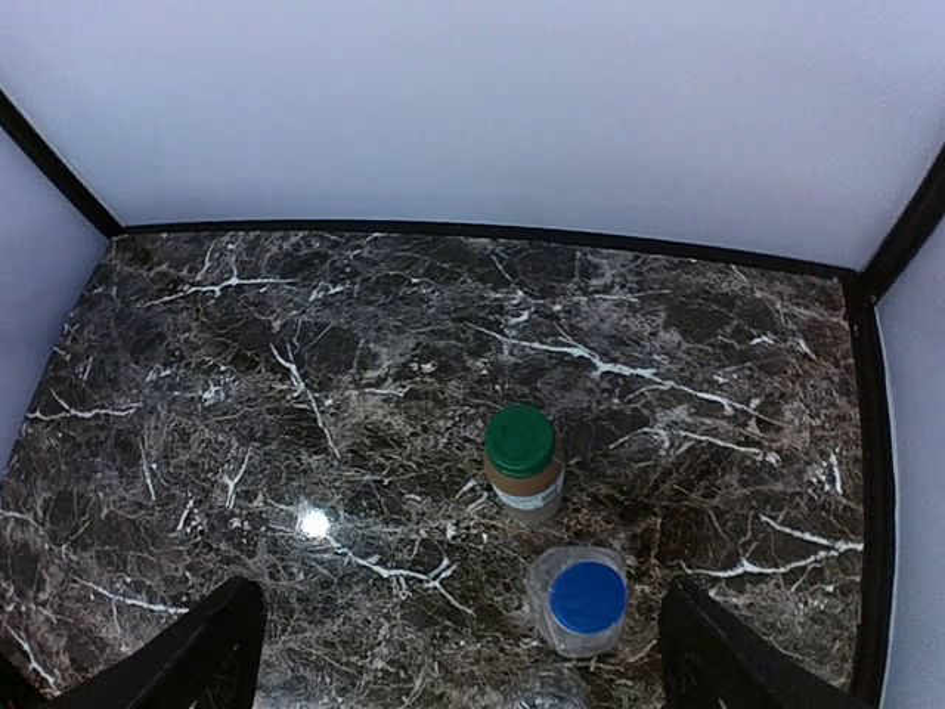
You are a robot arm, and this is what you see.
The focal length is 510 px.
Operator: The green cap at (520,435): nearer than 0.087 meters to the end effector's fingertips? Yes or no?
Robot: no
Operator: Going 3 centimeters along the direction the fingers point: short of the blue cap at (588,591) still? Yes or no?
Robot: yes
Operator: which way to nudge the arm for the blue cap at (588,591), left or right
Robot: right
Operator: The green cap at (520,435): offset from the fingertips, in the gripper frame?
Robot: 0.034 meters right / 0.076 meters down / 0.176 meters forward
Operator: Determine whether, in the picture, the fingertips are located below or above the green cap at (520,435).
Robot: below
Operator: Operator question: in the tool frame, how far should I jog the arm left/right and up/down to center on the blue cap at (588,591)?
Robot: 0.052 meters right / 0.080 meters down
